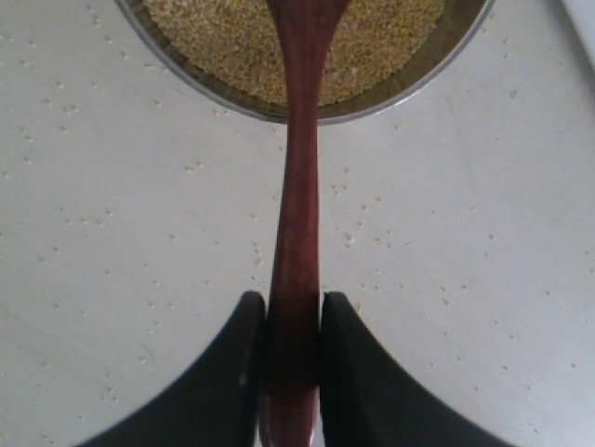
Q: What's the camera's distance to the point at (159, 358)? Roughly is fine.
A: 25 cm.
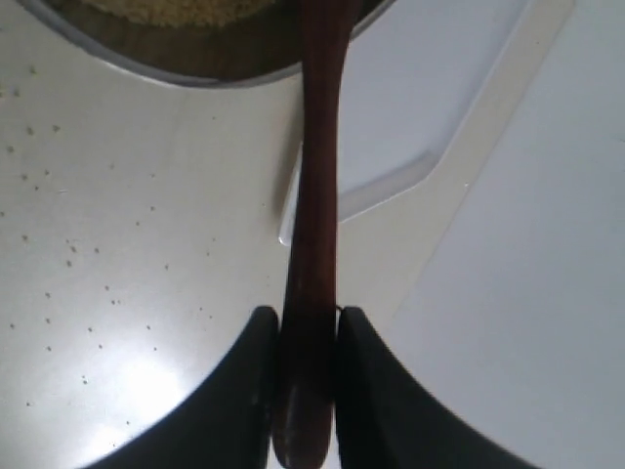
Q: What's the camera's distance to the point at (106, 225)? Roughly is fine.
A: 22 cm.
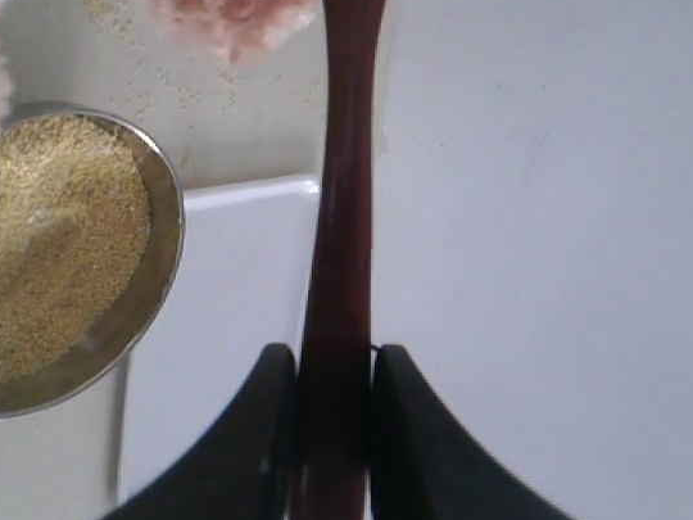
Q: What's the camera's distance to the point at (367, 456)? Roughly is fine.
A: 11 cm.
